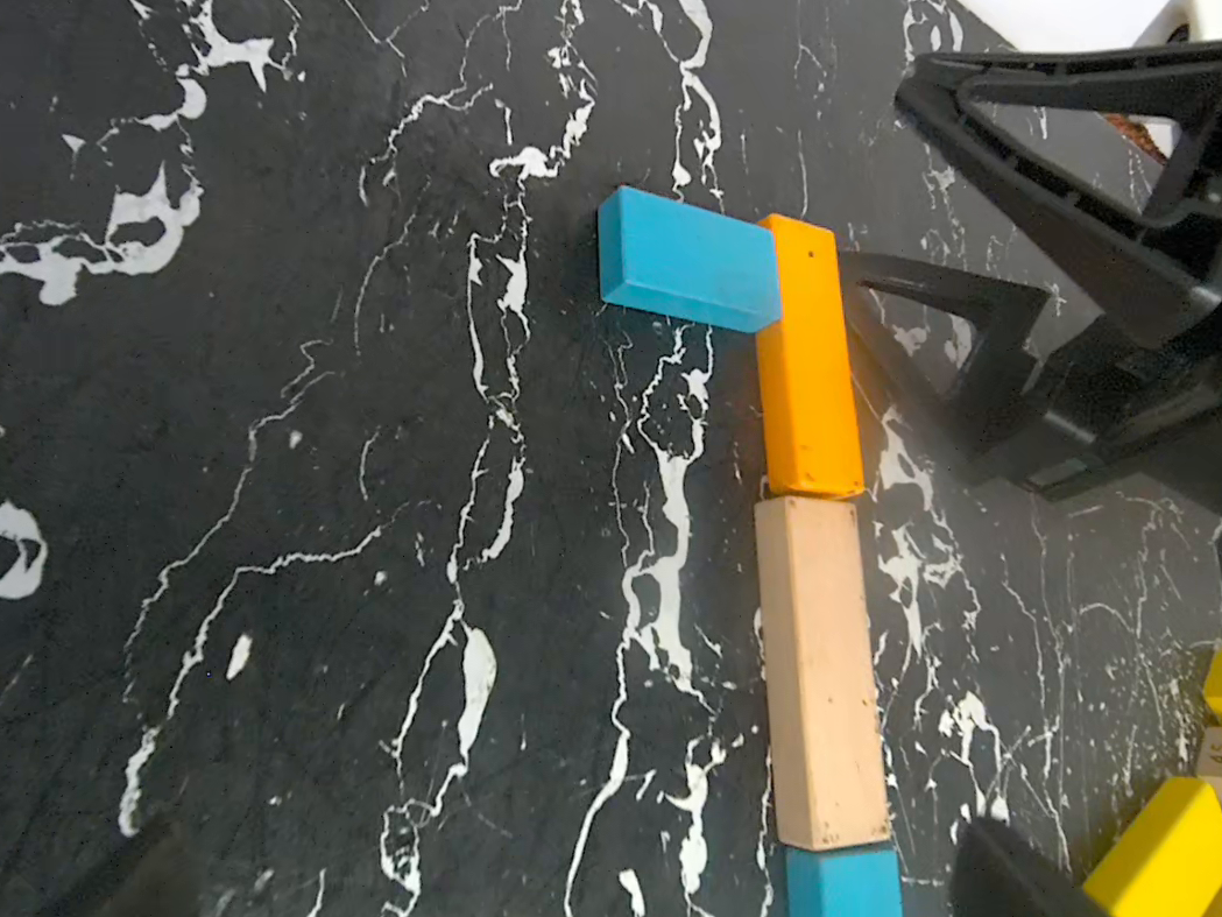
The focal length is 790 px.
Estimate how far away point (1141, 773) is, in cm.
30.7
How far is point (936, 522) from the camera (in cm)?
28.4
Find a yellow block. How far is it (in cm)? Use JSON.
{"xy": [812, 438], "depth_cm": 24.4}
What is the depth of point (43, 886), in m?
0.14
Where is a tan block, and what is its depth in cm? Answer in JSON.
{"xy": [827, 759], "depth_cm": 21.6}
